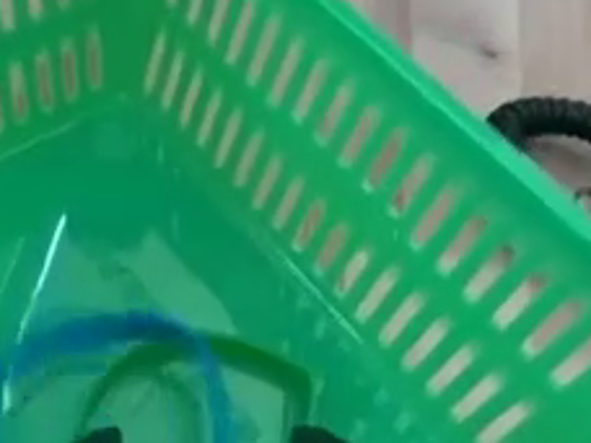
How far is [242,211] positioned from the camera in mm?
196

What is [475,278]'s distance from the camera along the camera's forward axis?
0.524 feet

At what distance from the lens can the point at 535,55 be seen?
10.29 inches

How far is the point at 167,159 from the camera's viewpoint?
7.93 inches

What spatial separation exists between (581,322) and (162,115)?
105 mm

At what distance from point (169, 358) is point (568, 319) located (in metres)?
0.07

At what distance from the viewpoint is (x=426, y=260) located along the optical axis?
0.17 metres

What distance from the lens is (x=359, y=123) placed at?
167mm

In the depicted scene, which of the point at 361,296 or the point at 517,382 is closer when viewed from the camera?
the point at 517,382

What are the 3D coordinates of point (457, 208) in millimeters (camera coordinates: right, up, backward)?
(28, 2, -157)

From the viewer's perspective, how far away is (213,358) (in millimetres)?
174

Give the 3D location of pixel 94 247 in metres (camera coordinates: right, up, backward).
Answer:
(-0.045, -0.006, -0.183)

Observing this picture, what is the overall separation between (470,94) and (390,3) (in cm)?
3.9

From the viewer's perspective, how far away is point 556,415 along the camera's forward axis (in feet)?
0.51

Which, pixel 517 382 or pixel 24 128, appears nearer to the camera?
pixel 517 382

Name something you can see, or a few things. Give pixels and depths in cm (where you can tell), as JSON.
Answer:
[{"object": "green basket", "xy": [387, 203], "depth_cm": 16.8}, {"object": "blue band", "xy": [79, 420]}]

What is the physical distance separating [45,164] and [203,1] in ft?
0.17
